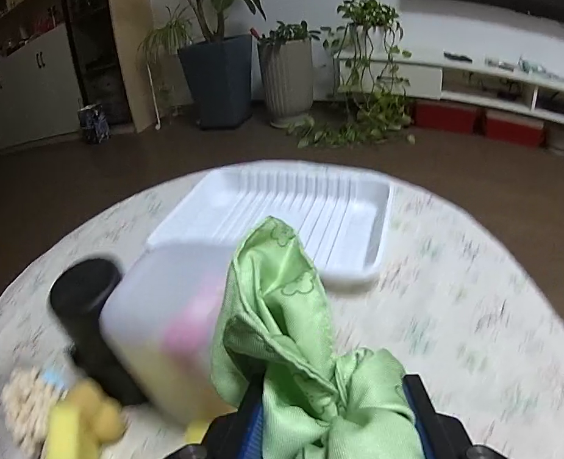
How far away from the viewer does the spot at pixel (530,165) sit? Reply in plain English.
Estimated at 4.9 feet.

Compare the depth of the spot at pixel (383,404) and the spot at pixel (403,290); which is closer to the camera? Reply in plain English.
That's the spot at pixel (383,404).

Find the black cylinder. Give the pixel, then the depth in feet.
(87,306), 0.8 feet

Find a crumpled green cloth. Give the pixel, then the depth in feet.
(334,404), 0.3 feet

